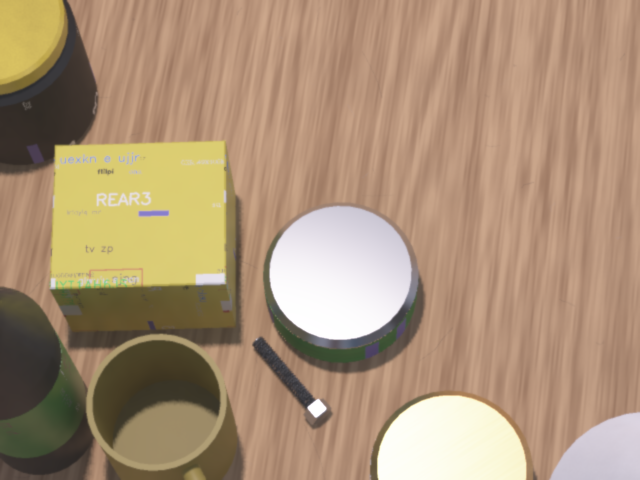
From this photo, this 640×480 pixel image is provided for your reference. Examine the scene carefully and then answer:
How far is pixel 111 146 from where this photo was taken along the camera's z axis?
2.853ft

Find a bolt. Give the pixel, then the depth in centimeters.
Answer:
(293,383), 88.7 centimeters

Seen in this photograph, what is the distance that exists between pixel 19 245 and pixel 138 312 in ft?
0.314

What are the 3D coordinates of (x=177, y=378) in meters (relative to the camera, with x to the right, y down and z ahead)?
(-0.078, 0.076, 0.891)

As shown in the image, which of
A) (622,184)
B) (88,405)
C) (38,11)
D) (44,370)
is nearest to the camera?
(44,370)

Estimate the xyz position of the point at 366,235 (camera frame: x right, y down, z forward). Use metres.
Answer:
(0.025, -0.002, 0.889)

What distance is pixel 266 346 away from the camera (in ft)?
2.936

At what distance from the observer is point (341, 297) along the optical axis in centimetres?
87.7

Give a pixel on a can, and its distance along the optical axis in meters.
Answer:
[340,282], 0.880 meters

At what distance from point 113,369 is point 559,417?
0.244 meters

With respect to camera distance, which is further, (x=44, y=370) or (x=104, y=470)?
(x=104, y=470)

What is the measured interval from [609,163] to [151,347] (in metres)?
0.292

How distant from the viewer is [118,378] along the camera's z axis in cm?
85.2

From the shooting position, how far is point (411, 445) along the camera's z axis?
2.777 ft

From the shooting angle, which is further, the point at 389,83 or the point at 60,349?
the point at 389,83

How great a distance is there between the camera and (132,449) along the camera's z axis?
88.1cm

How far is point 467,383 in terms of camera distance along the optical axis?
894 mm

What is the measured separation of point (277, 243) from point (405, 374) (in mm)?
101

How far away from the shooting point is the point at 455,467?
842mm
